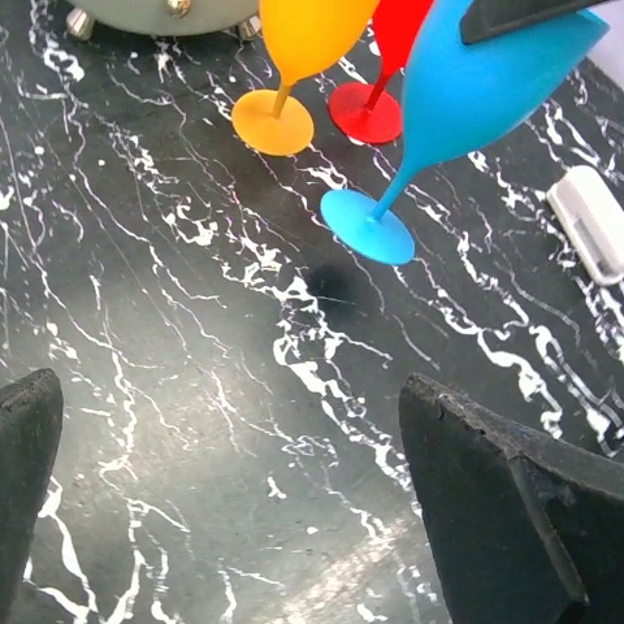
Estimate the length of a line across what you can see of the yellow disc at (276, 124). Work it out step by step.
Actual size ≈ 7.5 cm
Edge pixels: (233, 108), (311, 138)
Size in pixels = √((311 − 233)² + (138 − 108)²) = 84 px
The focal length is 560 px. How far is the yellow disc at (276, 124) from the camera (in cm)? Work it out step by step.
Distance from the camera = focal length × actual size / size in pixels = 560 × 7.5 / 84 = 50.0 cm
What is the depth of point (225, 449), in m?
0.374
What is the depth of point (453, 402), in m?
0.118
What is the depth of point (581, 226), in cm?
50.0
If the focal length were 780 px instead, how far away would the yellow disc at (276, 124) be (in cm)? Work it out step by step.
Distance from the camera = focal length × actual size / size in pixels = 780 × 7.5 / 84 = 69.6 cm
